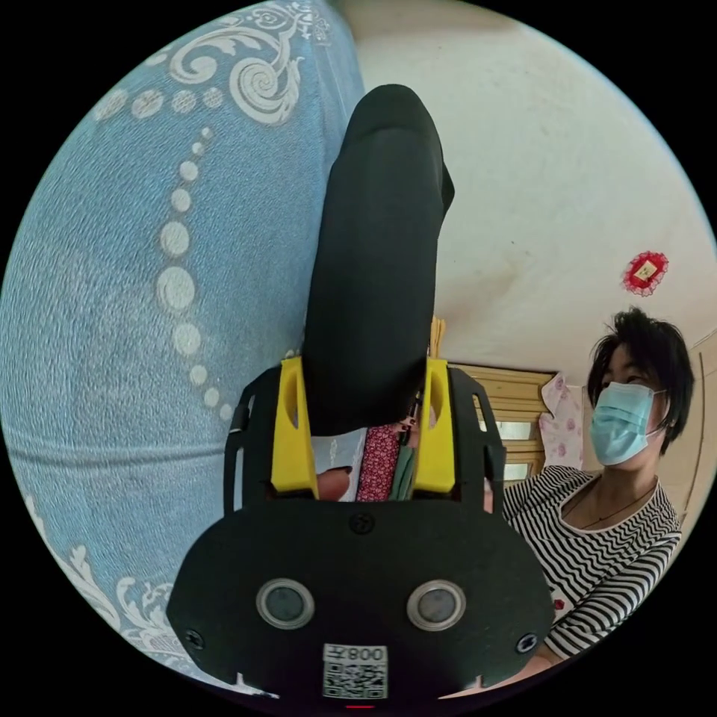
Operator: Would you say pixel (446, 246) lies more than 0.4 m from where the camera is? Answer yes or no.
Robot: yes
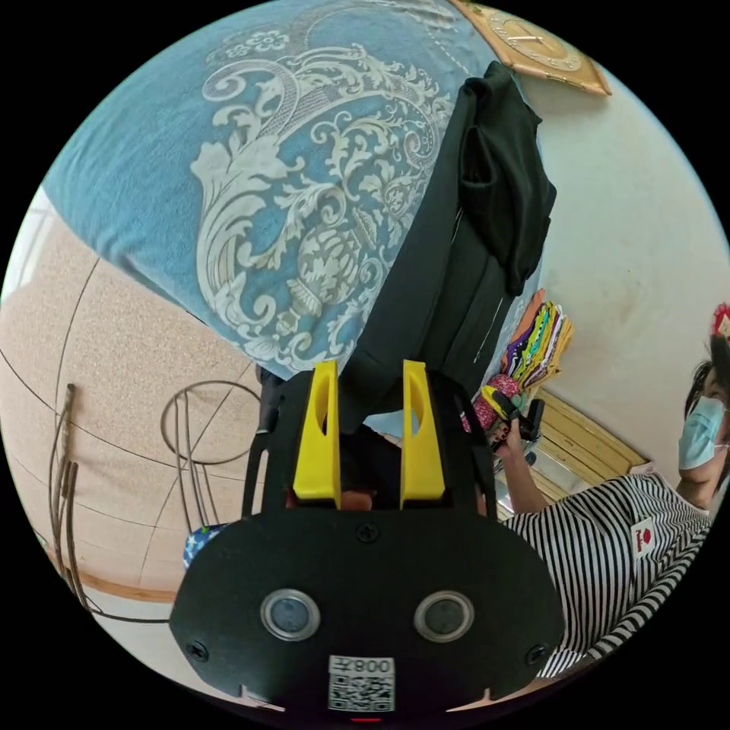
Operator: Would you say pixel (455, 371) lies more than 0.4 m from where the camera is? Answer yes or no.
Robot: yes
